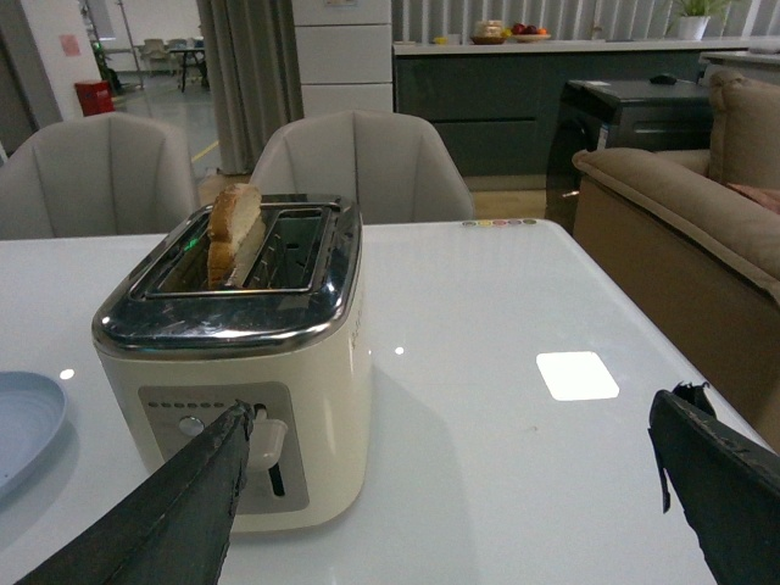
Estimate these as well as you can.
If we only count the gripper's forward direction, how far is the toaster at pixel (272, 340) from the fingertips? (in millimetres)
135 millimetres
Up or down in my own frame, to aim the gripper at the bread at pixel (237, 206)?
down
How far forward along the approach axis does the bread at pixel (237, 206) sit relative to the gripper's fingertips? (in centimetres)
25.1 centimetres
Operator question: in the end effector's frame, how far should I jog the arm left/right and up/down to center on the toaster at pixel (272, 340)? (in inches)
2.8 inches left / 3.1 inches down
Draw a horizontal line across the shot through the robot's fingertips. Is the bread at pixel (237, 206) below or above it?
above
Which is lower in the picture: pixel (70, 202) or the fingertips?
the fingertips
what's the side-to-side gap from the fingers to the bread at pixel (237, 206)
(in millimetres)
117 millimetres left
